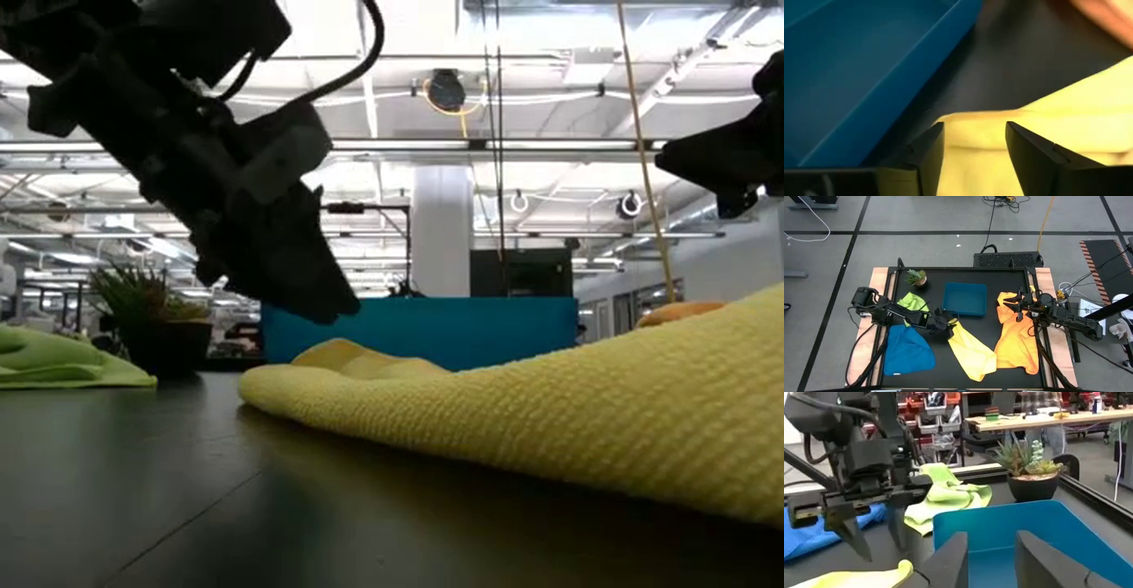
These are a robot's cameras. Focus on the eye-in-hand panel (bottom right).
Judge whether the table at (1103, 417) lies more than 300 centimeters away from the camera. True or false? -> false
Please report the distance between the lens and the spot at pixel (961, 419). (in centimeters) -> Roughly 220.8 centimeters from the viewpoint.
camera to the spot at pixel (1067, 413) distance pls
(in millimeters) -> Depth: 2275 millimeters.
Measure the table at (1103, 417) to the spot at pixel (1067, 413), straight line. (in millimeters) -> Looks like 249 millimeters.
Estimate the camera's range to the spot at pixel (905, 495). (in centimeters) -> 41.2 centimeters from the camera.
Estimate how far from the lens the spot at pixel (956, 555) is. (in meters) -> Close to 0.084 meters.
